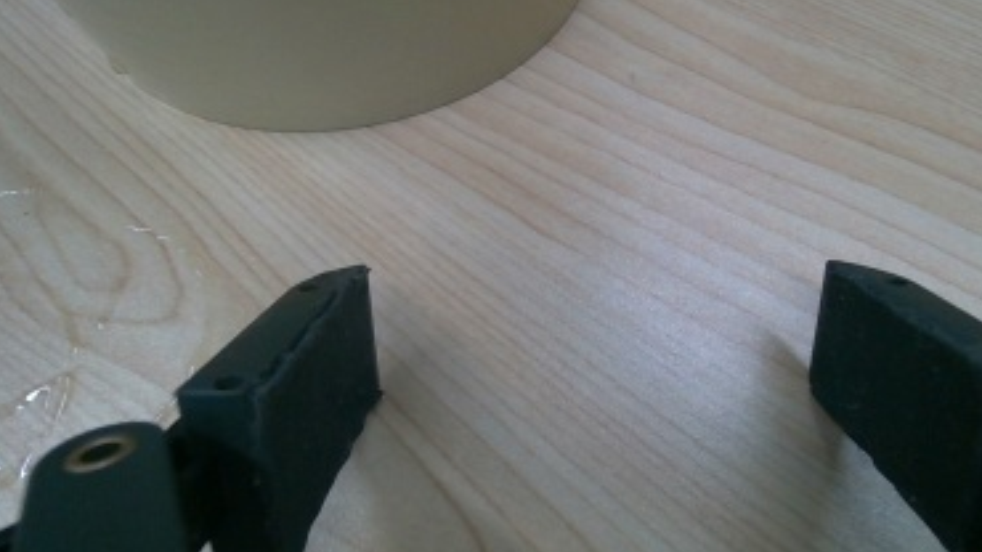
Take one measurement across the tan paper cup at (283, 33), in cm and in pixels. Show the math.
Actual size ≈ 9.7 cm
Opposite edges: (91, 33), (553, 33)
Size in pixels = 553 - 91 = 462 px
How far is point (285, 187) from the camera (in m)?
0.123
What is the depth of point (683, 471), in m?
0.095
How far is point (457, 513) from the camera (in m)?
0.092
